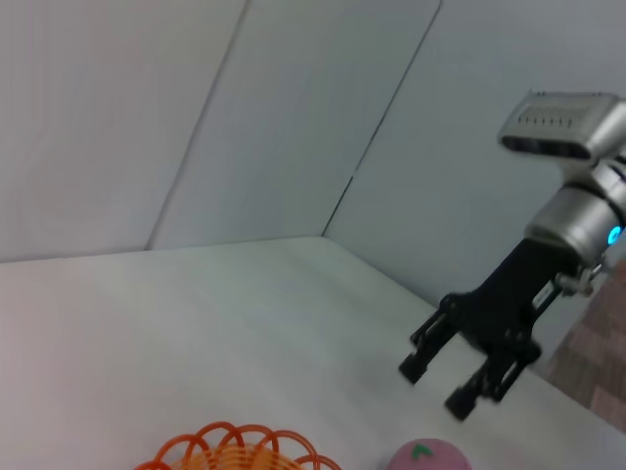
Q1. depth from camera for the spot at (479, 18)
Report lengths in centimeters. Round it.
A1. about 81 cm

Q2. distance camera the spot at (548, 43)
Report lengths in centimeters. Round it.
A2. about 77 cm

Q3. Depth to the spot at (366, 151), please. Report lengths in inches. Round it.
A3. about 35 in

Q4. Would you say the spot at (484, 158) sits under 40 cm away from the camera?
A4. no

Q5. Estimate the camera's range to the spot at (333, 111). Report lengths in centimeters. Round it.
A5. about 76 cm

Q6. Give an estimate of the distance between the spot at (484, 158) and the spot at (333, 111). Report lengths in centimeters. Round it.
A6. about 22 cm

